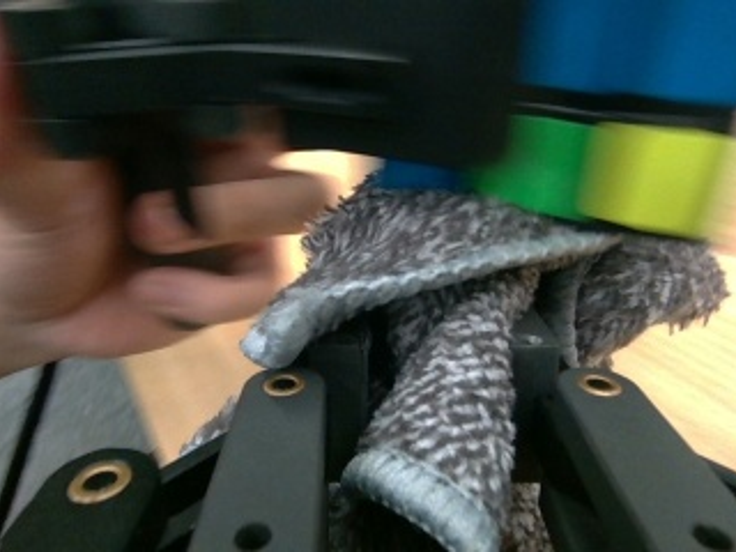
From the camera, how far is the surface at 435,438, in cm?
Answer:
6.3 centimeters
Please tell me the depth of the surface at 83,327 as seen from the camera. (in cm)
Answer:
16.9 centimeters
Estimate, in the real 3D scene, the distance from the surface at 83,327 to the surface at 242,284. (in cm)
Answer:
5.8 centimeters
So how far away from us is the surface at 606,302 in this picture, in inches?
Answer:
3.4 inches
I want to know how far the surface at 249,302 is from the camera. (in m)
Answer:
0.162 meters
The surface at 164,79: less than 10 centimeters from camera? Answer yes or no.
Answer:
Yes
